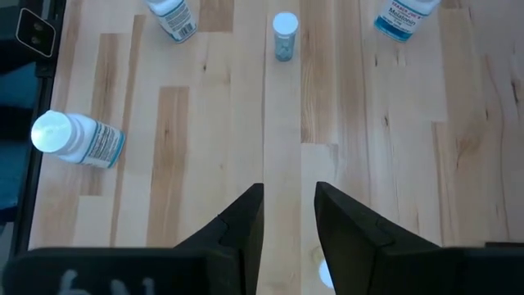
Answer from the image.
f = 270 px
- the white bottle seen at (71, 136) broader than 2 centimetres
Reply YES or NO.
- YES
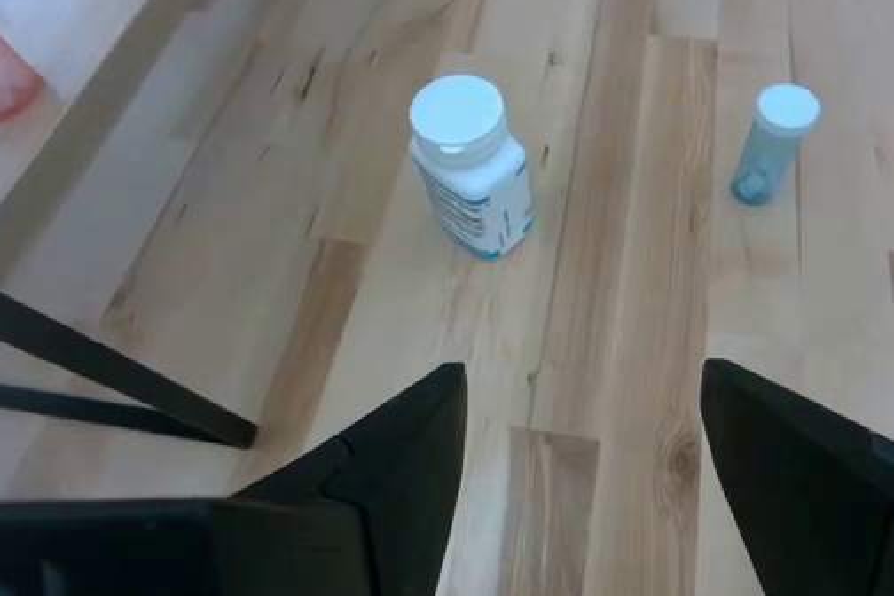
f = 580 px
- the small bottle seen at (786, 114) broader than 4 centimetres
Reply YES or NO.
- NO
